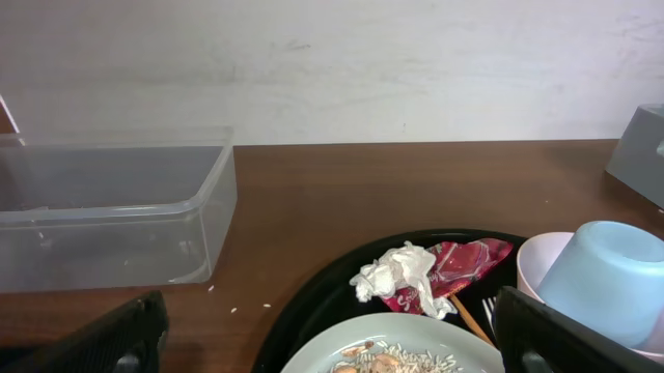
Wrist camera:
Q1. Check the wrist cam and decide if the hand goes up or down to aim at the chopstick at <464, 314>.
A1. down

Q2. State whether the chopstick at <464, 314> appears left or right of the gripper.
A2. right

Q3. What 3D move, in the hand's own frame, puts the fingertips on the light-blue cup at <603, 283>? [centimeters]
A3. 18.6 right, then 8.7 down, then 10.6 forward

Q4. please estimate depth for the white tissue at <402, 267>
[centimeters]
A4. 29.1

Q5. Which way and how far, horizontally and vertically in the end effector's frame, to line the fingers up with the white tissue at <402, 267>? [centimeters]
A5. 6.0 right, then 11.8 down

